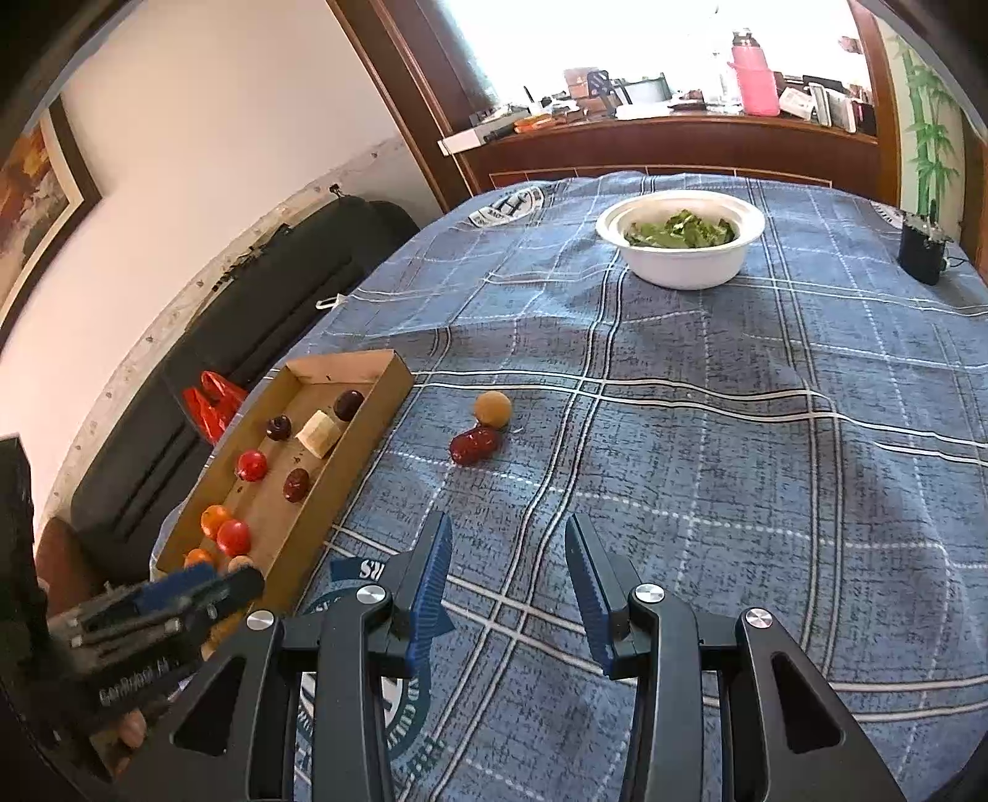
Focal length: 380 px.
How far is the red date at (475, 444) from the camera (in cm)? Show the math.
Physical span ≈ 3.5 cm
Edge pixels: (451, 456), (500, 433)
Span in the image = √((500 - 451)² + (456 - 433)²) = 54 px
Distance from the camera = focal length × physical span / span in the image = 380 × 3.5 / 54 = 24.6 cm
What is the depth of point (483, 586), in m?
0.190
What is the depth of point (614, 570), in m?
0.089
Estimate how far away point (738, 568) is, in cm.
14.4
